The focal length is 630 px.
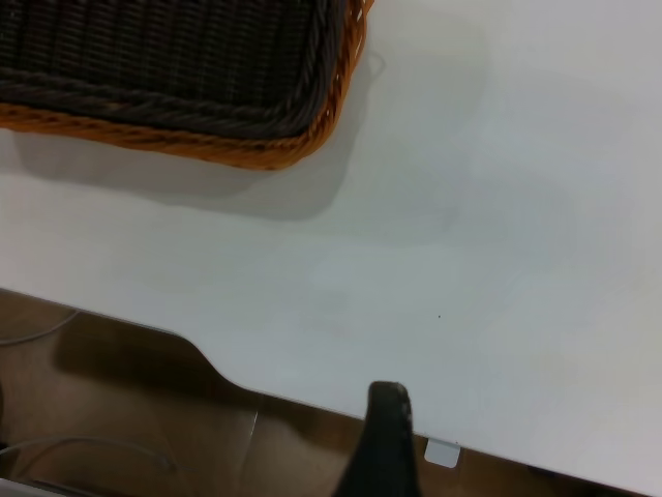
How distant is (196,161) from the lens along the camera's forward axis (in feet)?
1.498

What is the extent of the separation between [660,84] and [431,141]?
173 mm

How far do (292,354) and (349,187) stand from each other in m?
0.125

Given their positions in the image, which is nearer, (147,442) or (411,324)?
(411,324)

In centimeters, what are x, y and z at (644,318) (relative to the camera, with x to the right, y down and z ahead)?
(21.4, 4.3, 42.6)

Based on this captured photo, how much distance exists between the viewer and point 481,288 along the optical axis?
43.2 centimetres

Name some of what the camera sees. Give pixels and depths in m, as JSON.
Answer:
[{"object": "black basket", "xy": [155, 51], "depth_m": 0.468}]

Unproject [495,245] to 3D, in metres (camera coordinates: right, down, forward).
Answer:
(0.119, -0.006, 0.439)

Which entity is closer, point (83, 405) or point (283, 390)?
point (283, 390)

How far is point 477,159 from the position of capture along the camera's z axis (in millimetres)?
454

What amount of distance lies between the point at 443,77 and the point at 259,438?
829 millimetres

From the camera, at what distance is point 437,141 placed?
45.7cm

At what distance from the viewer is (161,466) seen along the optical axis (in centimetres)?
112.7

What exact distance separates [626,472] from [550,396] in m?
0.065

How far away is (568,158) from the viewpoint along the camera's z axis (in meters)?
0.452

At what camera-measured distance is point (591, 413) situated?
0.413 meters

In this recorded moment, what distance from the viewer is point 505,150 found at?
1.491 ft
